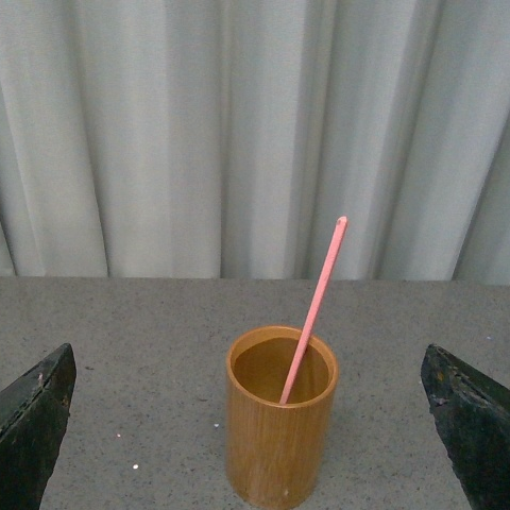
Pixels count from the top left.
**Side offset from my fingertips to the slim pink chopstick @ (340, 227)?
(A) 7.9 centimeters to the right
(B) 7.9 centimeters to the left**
(A) 7.9 centimeters to the right

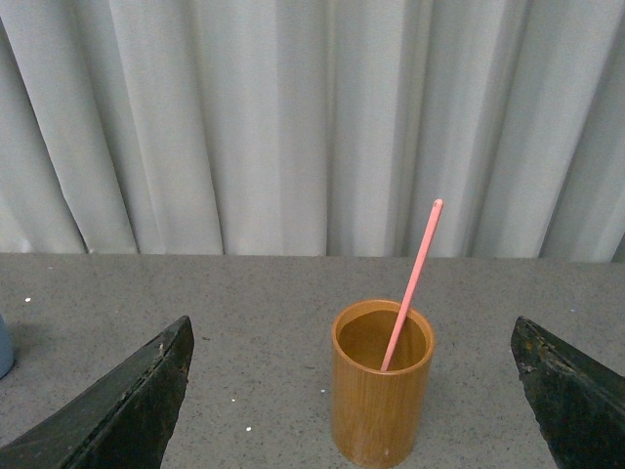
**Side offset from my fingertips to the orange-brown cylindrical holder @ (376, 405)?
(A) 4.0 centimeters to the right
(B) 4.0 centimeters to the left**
(A) 4.0 centimeters to the right

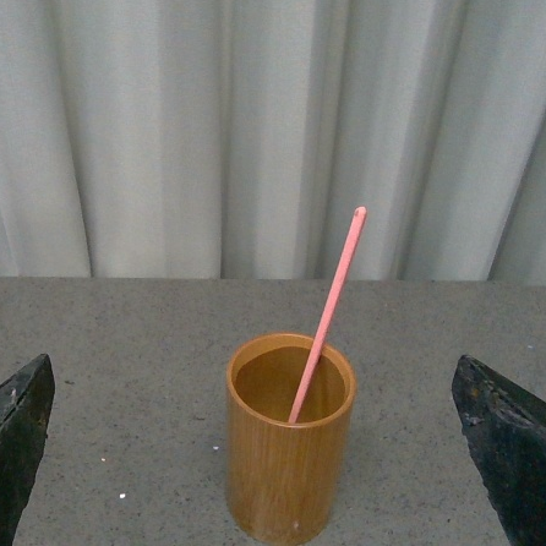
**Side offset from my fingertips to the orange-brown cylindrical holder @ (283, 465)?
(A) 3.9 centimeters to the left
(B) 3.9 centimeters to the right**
(B) 3.9 centimeters to the right

